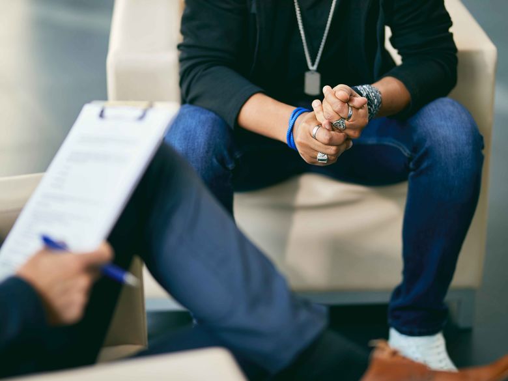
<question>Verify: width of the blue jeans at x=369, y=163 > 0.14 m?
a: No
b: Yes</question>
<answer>b: Yes</answer>
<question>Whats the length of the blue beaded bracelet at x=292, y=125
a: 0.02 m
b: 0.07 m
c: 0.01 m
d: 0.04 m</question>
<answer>b: 0.07 m</answer>
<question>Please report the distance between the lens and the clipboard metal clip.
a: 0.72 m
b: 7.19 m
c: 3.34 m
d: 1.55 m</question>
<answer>d: 1.55 m</answer>
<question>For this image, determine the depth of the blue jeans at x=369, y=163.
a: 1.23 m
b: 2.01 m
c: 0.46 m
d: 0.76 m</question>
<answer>b: 2.01 m</answer>
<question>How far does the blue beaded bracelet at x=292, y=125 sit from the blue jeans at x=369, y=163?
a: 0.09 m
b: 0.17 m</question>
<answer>b: 0.17 m</answer>
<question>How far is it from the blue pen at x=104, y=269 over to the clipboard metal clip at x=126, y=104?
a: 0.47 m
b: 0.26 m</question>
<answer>b: 0.26 m</answer>
